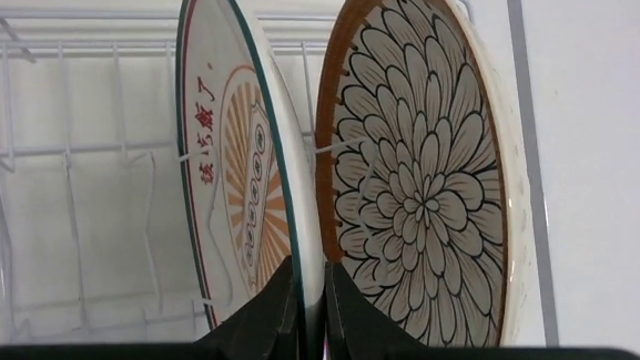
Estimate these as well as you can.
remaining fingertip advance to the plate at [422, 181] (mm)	66
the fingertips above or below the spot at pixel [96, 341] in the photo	above
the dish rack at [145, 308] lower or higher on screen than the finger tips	lower
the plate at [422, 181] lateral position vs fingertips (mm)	53 to the right
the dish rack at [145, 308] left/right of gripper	left
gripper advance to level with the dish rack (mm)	57
